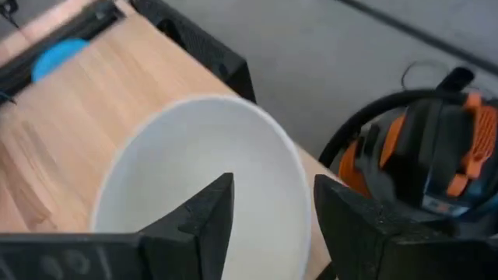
> How far sideways must you move the gripper to be aligned with the white bowl seen at (213, 135)?
Left by 1.7 in.
> What advance is still needed to bring the fingertips level with the white bowl seen at (213, 135)?
Around 4.0 in.
